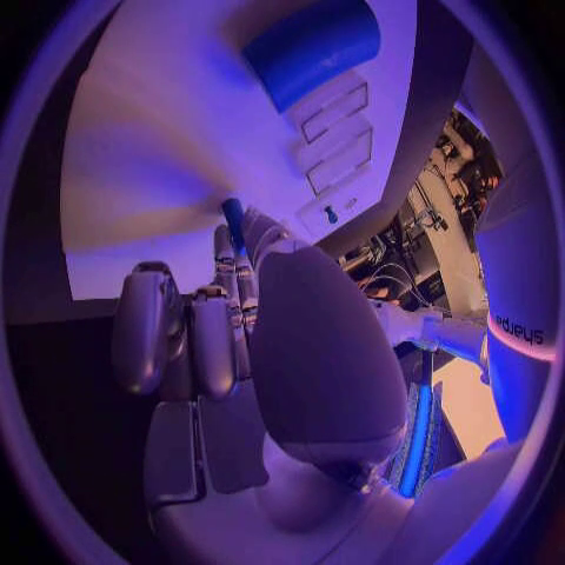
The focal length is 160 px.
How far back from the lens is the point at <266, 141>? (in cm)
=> 9.7 centimetres
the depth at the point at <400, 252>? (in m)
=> 0.607 metres
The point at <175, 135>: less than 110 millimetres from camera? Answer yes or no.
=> yes
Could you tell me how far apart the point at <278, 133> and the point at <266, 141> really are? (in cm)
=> 1.0 centimetres
